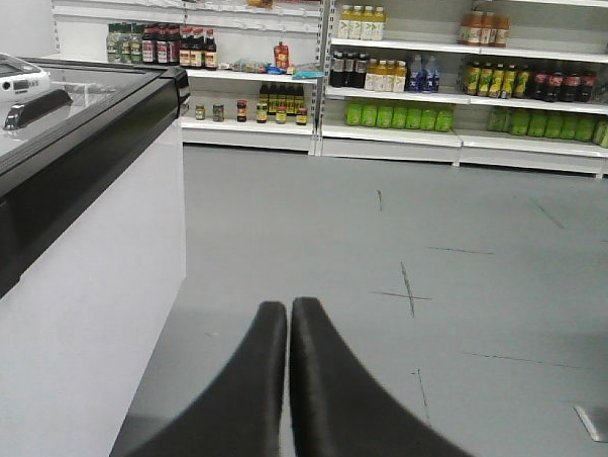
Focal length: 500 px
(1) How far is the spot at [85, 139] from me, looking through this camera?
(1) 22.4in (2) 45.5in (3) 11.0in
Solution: (1)
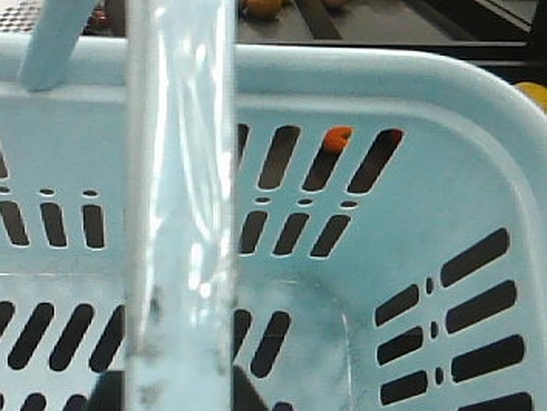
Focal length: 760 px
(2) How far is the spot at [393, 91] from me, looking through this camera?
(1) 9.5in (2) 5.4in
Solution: (1)
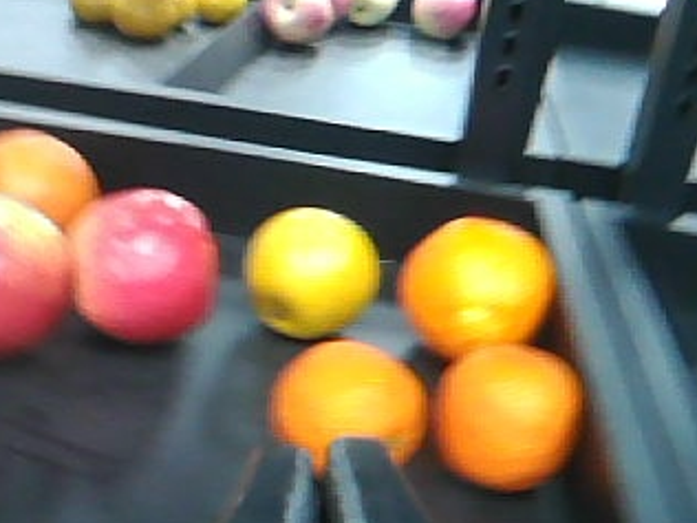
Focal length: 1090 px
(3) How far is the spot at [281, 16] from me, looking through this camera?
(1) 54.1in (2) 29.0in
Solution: (1)
